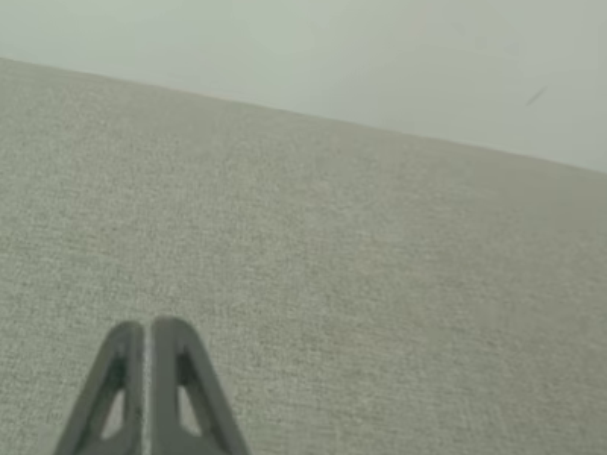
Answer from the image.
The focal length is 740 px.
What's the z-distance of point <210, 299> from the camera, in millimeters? 266 millimeters
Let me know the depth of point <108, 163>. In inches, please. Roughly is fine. 13 inches
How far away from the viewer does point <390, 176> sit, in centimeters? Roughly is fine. 41 centimeters
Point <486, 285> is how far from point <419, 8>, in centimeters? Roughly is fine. 37 centimeters
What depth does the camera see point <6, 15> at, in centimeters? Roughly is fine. 60 centimeters
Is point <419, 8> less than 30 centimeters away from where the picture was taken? No
